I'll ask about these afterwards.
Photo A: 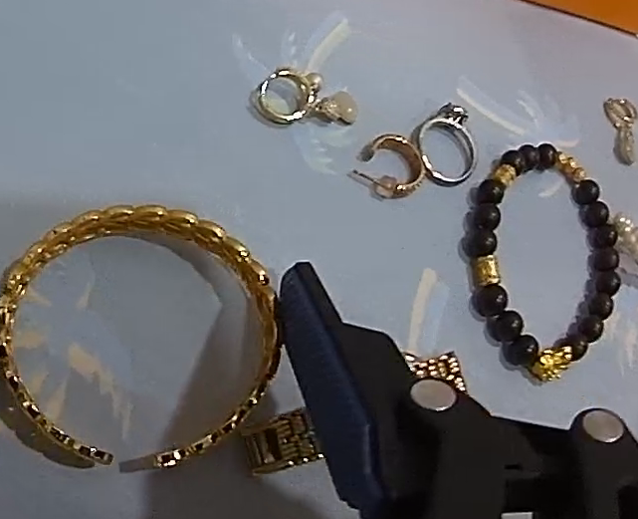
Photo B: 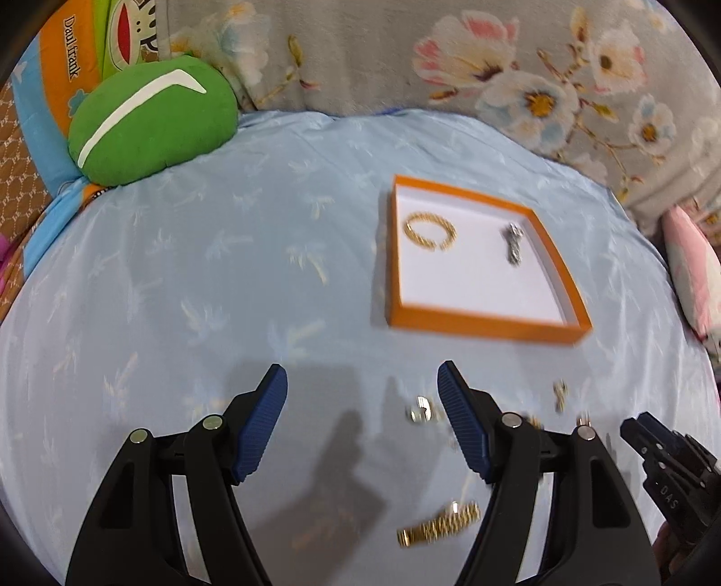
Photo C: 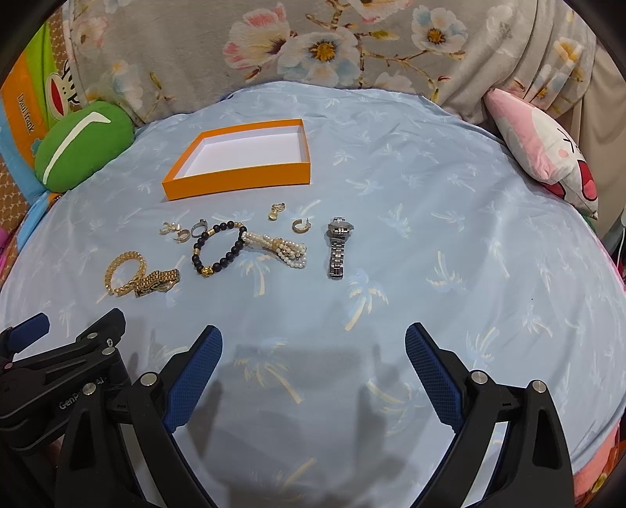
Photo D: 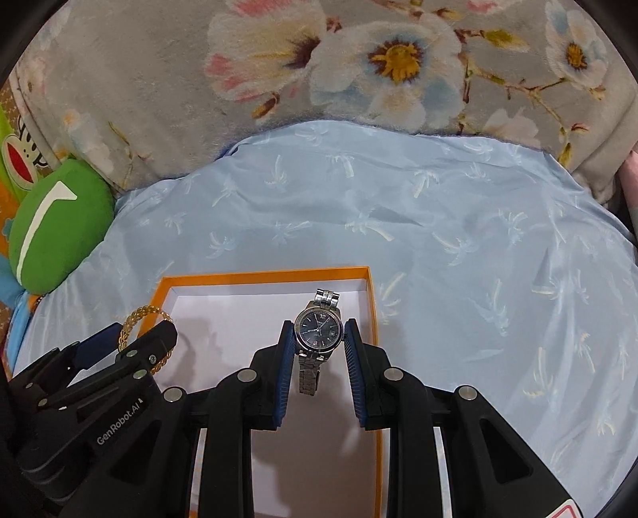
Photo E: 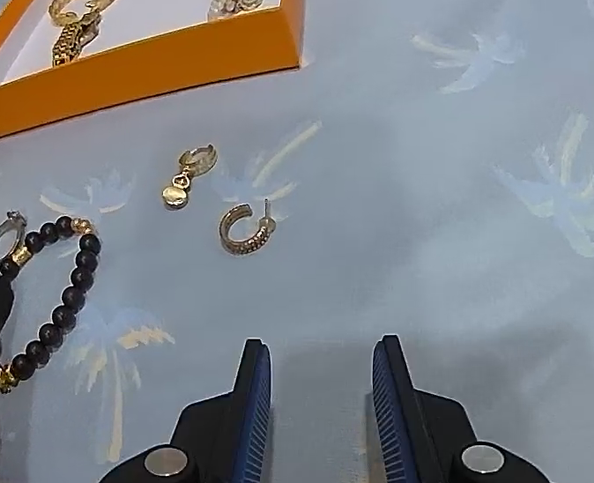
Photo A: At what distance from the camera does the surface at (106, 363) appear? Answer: Maybe 12.5 centimeters.
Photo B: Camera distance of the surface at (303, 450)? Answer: 15.2 centimeters.
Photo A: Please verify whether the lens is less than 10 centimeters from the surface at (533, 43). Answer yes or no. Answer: no
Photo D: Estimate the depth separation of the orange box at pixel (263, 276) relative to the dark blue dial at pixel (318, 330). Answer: It's 9.6 centimeters farther away.
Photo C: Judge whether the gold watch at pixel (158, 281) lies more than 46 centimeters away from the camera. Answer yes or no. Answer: no
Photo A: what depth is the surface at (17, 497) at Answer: Around 10.9 centimeters.
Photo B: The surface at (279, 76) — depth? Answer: It's 40.6 centimeters away.
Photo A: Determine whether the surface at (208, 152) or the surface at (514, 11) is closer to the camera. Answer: Pretty sure it's the surface at (208, 152).
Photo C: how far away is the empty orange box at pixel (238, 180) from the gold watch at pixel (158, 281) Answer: 16.6 centimeters or so.
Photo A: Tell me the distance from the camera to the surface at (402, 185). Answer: 16.4 centimeters from the camera.
